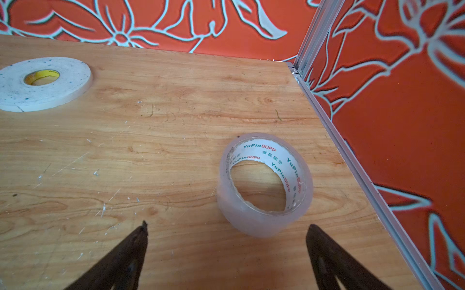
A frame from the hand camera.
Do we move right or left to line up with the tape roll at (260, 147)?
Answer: Right
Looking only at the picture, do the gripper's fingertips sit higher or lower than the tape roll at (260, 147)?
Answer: Lower
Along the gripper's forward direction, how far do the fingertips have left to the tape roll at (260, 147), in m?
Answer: 0.112 metres
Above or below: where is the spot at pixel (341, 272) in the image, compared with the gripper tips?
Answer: Below
